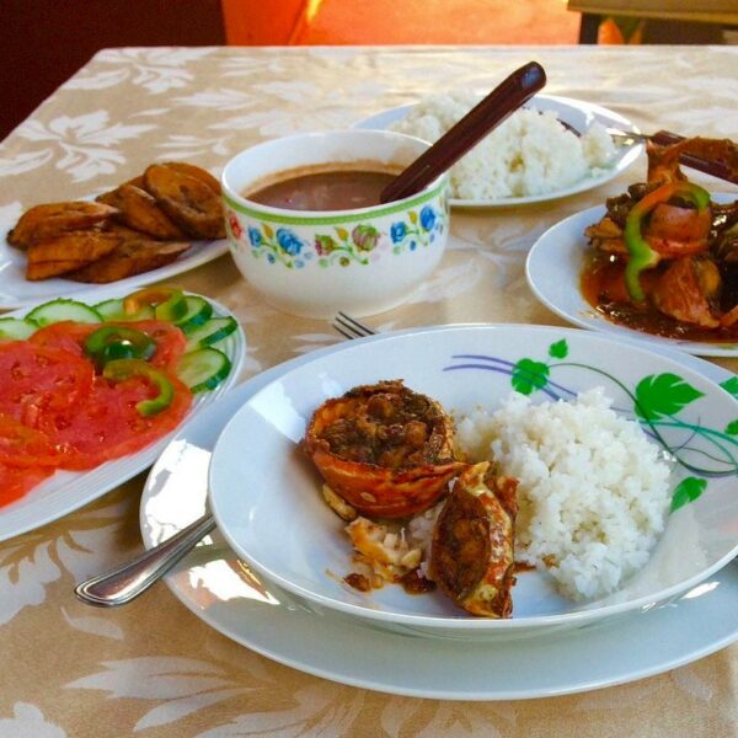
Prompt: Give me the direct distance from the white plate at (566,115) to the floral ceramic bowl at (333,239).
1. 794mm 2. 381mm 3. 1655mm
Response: 2. 381mm

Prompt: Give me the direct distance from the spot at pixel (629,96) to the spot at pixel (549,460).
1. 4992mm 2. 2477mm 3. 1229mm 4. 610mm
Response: 4. 610mm

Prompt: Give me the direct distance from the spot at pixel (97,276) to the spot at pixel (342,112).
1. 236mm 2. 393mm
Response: 2. 393mm

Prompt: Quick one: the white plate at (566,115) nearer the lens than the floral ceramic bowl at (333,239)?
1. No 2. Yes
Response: 1. No

